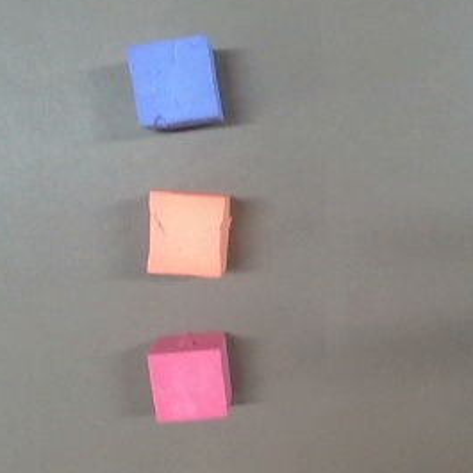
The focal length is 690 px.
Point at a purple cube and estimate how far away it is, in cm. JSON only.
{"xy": [174, 70], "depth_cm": 51.5}
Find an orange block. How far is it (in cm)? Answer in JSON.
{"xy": [190, 236], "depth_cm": 53.9}
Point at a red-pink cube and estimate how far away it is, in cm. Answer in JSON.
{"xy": [190, 370], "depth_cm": 56.6}
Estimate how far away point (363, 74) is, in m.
0.573
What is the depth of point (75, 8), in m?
0.557
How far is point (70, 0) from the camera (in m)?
0.556
